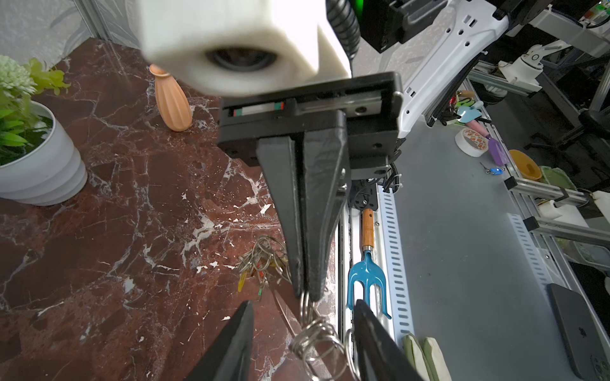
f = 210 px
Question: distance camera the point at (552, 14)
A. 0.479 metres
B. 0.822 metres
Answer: A.

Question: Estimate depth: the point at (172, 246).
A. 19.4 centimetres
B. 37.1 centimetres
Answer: B.

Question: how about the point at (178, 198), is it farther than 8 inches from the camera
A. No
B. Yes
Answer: B.

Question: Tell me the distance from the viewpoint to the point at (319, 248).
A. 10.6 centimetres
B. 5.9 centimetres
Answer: A.

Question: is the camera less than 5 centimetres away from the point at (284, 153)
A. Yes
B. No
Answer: B.

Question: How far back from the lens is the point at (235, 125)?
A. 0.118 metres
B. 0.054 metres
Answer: A.

